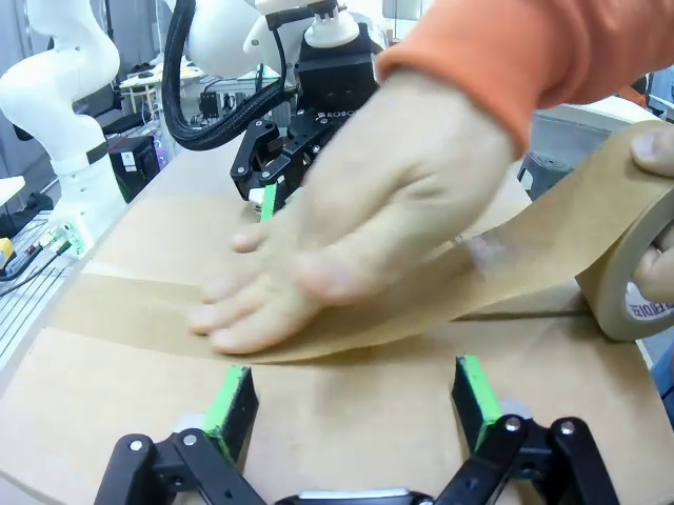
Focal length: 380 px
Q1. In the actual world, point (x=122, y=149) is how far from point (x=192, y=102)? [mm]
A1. Around 476 mm, point to point.

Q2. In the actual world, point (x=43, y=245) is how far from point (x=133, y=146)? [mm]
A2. Around 1583 mm, point to point.

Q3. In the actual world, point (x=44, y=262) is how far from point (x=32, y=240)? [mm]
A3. Around 177 mm, point to point.

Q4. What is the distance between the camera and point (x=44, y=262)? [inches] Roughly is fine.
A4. Maybe 23 in.

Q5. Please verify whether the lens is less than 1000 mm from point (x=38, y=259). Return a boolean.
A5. True

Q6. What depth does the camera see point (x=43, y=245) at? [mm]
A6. Approximately 561 mm.

